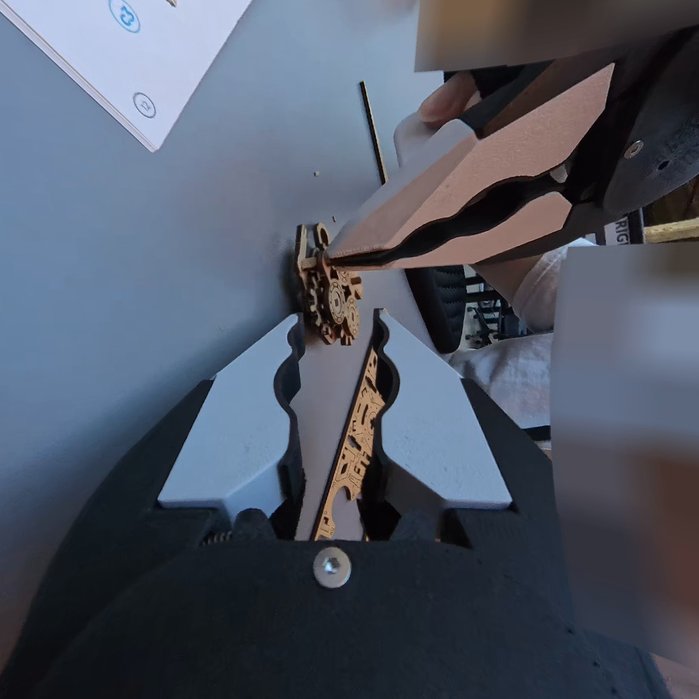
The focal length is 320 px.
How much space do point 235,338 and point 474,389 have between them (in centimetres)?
8.7

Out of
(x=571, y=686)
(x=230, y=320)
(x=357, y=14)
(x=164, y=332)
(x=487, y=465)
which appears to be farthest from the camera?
(x=357, y=14)

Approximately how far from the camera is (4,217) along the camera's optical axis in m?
0.07

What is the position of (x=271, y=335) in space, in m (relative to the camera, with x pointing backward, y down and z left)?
(-0.113, -0.005, 0.027)

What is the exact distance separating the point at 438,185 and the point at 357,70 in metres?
0.17

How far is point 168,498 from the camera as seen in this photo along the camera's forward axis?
6.4 centimetres

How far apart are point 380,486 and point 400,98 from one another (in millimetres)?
331

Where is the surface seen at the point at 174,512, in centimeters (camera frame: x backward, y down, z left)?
(-6.2, 3.1, 3.4)

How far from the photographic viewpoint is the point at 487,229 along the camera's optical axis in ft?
0.43

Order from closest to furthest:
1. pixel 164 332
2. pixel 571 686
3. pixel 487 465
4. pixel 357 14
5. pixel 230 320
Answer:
pixel 571 686 < pixel 487 465 < pixel 164 332 < pixel 230 320 < pixel 357 14

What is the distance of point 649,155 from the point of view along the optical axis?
11.9cm

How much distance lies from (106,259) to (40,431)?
0.05 m

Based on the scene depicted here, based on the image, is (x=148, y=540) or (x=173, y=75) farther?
(x=173, y=75)

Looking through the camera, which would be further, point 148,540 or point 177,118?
point 177,118

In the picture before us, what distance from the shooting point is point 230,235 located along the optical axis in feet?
0.40

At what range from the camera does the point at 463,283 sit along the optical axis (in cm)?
40.2

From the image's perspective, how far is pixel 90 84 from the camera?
84 mm

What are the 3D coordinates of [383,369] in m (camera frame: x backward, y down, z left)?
(-0.104, 0.006, -0.011)

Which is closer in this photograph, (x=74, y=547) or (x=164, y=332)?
(x=74, y=547)

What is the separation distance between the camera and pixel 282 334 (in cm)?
11.4

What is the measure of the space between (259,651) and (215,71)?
0.545ft

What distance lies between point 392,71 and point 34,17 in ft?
0.90

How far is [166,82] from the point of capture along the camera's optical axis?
0.10 metres
